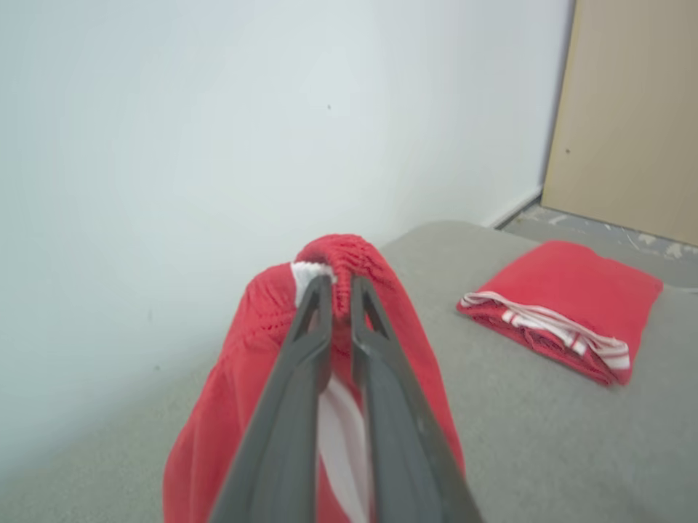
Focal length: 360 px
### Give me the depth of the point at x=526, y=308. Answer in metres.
0.367 m

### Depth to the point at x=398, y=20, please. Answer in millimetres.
640 mm

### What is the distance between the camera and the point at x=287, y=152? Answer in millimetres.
572 mm

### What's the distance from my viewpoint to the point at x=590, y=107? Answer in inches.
42.6 in

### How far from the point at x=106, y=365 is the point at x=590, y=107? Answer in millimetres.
1380 mm

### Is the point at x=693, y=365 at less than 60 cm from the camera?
Yep

